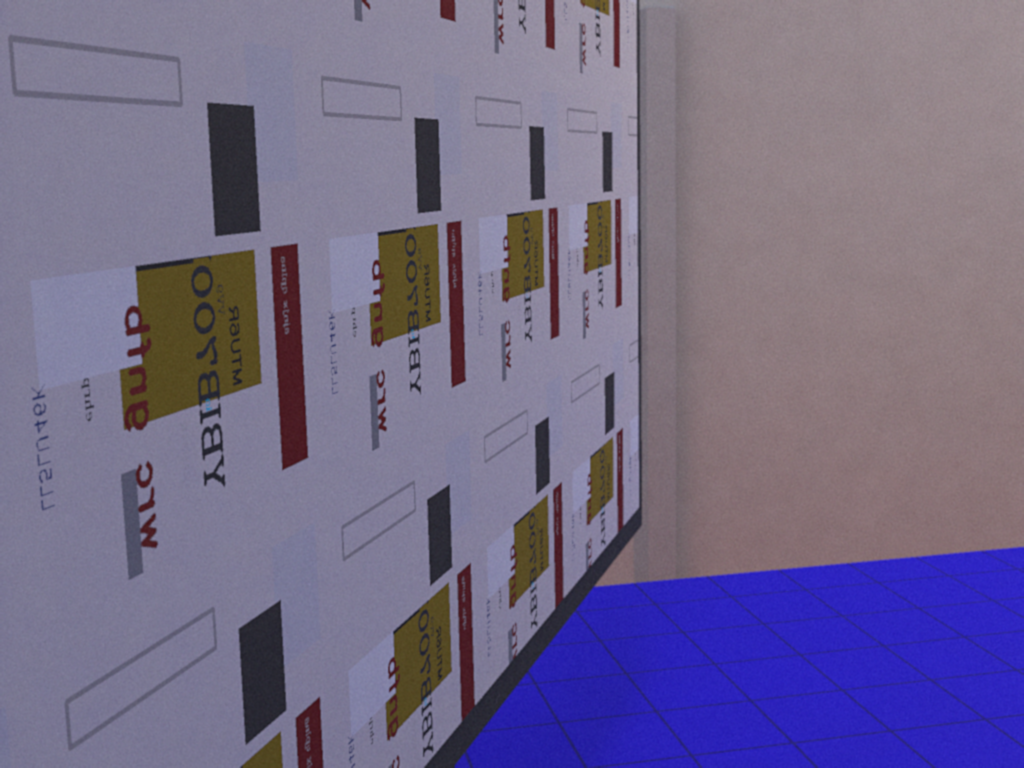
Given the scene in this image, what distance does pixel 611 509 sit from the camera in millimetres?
537

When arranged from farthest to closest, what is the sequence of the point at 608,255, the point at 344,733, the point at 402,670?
the point at 608,255 > the point at 402,670 > the point at 344,733

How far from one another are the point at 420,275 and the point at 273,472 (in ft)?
0.287

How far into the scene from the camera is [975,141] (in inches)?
95.24

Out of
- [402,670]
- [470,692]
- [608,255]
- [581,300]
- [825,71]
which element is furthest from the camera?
[825,71]

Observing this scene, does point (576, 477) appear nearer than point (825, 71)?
Yes

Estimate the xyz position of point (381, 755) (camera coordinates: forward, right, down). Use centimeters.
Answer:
(31.1, -3.2, 9.0)

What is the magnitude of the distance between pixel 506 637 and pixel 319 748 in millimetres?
132

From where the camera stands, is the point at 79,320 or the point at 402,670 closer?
the point at 79,320

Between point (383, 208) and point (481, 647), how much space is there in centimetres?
14.4

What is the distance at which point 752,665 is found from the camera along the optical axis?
667 mm

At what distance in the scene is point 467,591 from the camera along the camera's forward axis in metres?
0.367

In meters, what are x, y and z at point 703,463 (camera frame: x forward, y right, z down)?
(2.778, 0.413, 0.172)

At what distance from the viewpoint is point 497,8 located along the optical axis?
377 millimetres

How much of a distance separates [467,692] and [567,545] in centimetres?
11.0

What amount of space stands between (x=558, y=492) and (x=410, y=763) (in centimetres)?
14.6

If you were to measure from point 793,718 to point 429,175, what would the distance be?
0.377m

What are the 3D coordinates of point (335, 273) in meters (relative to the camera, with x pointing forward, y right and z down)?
(0.279, -0.038, -0.024)

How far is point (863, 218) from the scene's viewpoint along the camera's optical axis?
2538 millimetres

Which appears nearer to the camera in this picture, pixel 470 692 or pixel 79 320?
pixel 79 320

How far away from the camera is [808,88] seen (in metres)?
2.547

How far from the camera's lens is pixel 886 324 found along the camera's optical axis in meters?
2.550

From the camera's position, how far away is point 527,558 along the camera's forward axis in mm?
423
